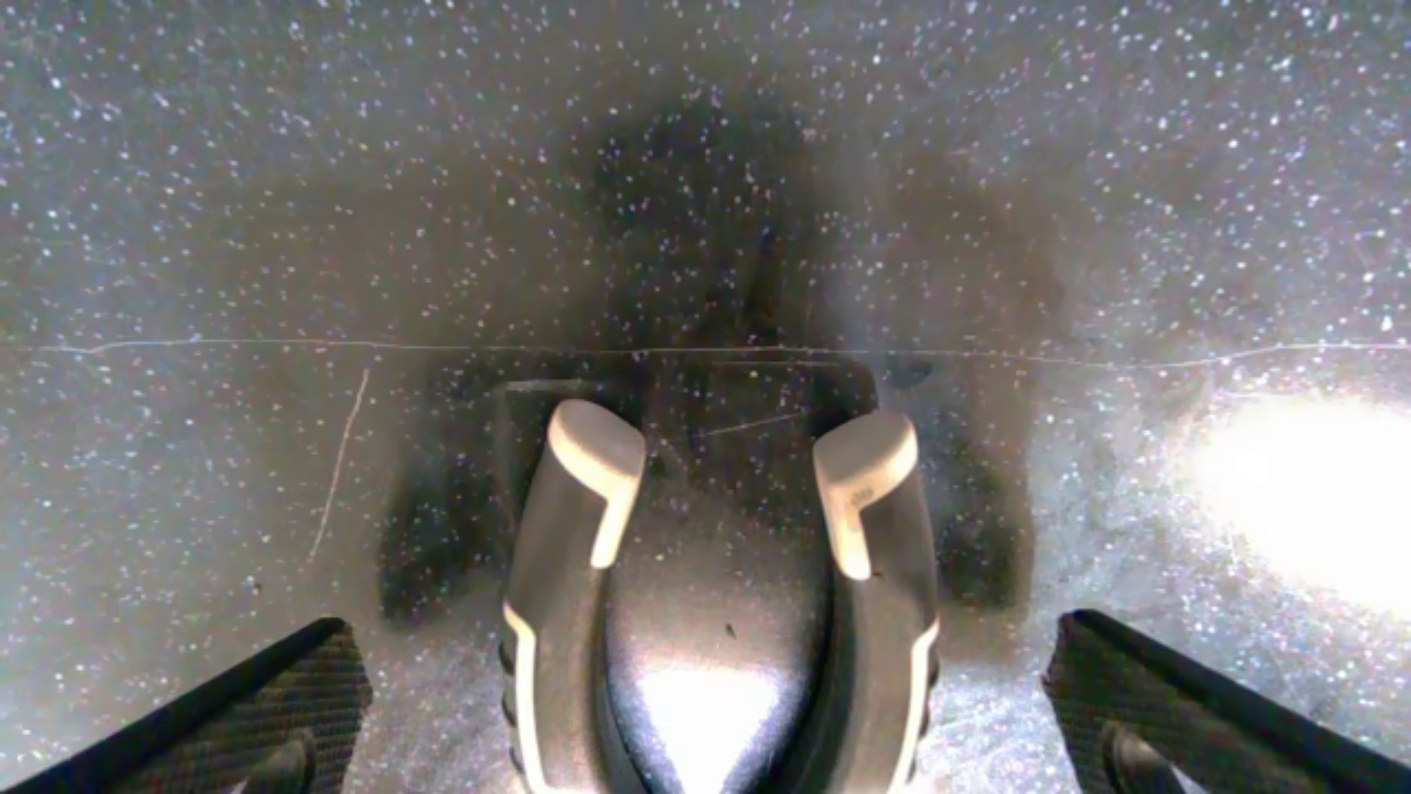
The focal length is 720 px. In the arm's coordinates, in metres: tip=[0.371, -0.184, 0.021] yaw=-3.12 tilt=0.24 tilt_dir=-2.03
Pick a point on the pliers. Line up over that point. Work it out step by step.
Pliers: at (578, 585)
Where the gripper would land: (689, 629)
Error right in the image: about -0.014 m
Error up in the image: about 0.016 m
Image right, in the arm's axes = (cos(yaw), sin(yaw)) = (cos(-3.12), sin(-3.12)) = (-1.000, -0.022)
Image up, in the arm's axes = (-sin(yaw), cos(yaw)) = (0.022, -1.000)
Move = error right * image right + error up * image up = -0.014 * (-1.000, -0.022) + 0.016 * (0.022, -1.000) = (0.014, -0.016) m
New position = tip + move = (0.371, -0.184) + (0.014, -0.016) = (0.385, -0.200) m
Length of the move = sqrt(0.014^2 + (-0.016)^2) = 0.021 m
Lined up before the move (within 0.02 m)? 0.021 >= 0.02, so no
